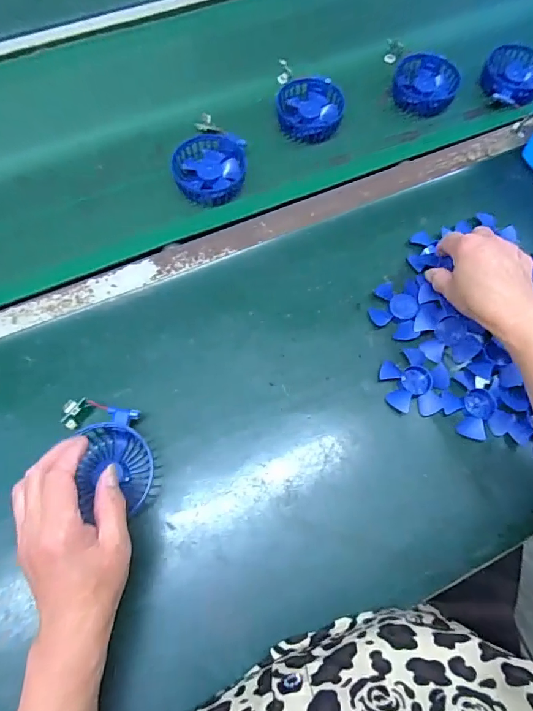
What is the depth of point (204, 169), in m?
0.52
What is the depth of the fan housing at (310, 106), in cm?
58.7
